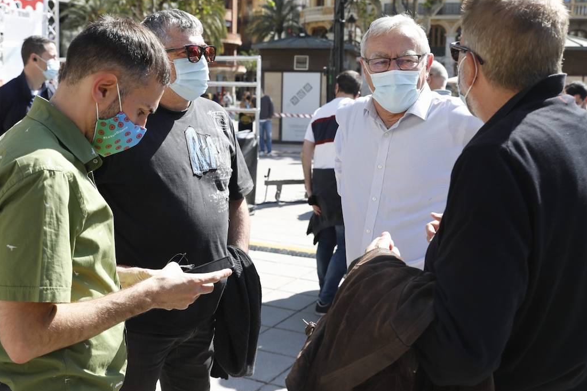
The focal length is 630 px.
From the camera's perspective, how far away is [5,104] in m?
4.52

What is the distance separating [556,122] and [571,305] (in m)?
0.43

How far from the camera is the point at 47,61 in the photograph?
4893 millimetres

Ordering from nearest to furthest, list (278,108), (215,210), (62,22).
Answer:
(215,210) → (278,108) → (62,22)

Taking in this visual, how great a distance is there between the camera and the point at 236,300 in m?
2.54

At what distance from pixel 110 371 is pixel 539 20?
4.59 ft

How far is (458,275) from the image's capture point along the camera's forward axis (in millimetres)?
1393

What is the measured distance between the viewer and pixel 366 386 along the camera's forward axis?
1.55 metres

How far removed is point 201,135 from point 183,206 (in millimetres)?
343

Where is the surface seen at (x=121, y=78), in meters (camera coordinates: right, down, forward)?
(-0.45, -0.31, 1.63)

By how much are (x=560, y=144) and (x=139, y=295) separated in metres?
1.08

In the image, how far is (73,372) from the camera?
1569mm

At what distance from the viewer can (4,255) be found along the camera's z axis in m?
1.40

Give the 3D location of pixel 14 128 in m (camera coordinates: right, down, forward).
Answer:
(-0.72, -0.17, 1.57)

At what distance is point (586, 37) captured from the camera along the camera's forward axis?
42695 mm

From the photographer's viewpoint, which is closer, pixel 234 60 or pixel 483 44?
pixel 483 44

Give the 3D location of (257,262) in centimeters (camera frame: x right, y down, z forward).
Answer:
(-40, 73, 692)

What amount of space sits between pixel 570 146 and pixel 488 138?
20 cm

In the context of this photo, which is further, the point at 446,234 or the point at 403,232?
the point at 403,232

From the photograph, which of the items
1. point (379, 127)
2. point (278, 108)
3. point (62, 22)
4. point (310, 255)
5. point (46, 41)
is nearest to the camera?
point (379, 127)

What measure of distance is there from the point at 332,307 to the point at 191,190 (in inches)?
37.4

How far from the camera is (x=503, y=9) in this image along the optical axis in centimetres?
151

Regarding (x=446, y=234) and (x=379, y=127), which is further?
(x=379, y=127)
